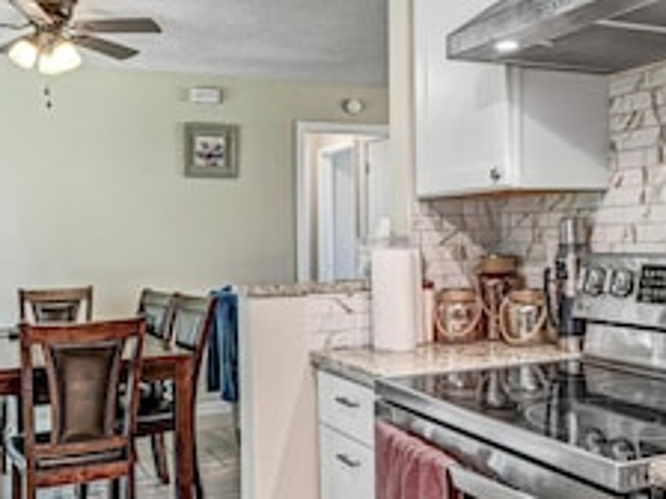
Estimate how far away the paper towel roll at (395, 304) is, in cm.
227.3
